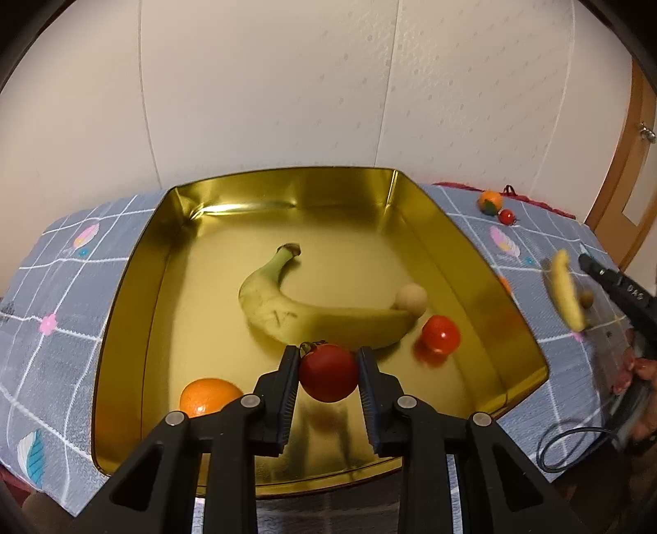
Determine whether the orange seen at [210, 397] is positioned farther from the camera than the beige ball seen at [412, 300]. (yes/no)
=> no
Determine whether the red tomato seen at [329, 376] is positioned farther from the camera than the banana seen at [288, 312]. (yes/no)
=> no
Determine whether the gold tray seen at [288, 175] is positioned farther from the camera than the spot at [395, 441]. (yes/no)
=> yes
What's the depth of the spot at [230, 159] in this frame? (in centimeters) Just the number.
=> 36.3
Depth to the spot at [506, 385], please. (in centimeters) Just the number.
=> 15.4
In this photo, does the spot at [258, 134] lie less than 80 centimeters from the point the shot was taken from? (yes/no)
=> yes
